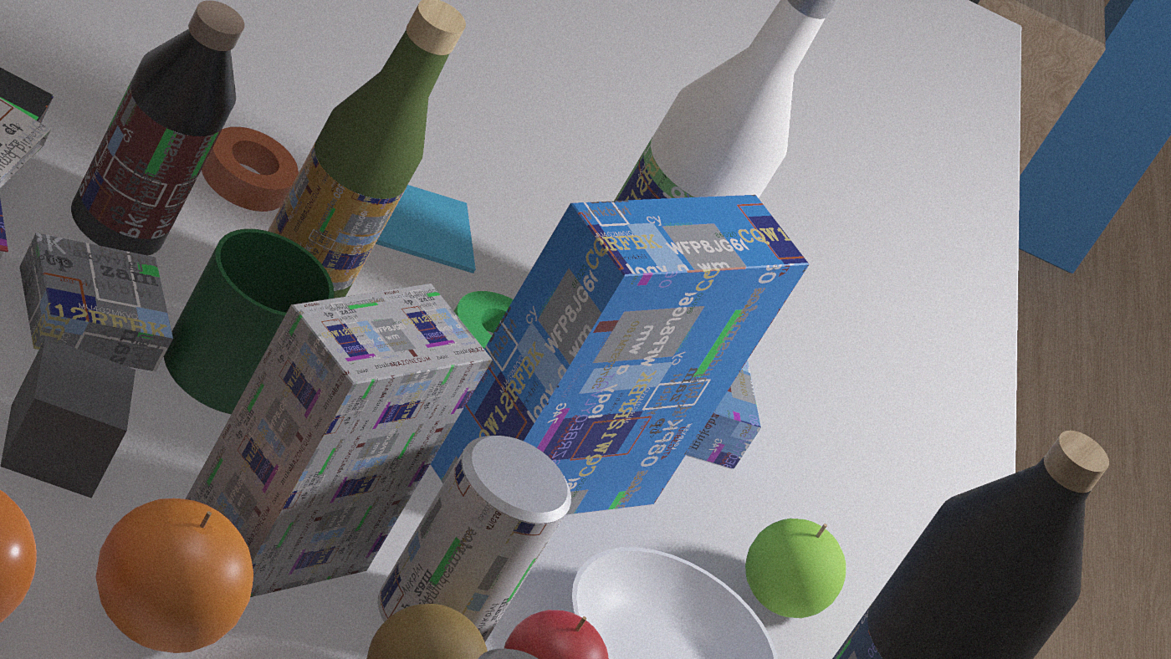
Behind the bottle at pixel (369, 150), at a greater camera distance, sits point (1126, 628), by 1.9 metres.
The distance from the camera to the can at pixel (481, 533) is 2.0 metres.
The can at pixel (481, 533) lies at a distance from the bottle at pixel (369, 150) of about 0.3 metres.
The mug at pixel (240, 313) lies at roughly 2.1 metres from the camera.
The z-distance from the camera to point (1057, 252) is 4.6 metres.
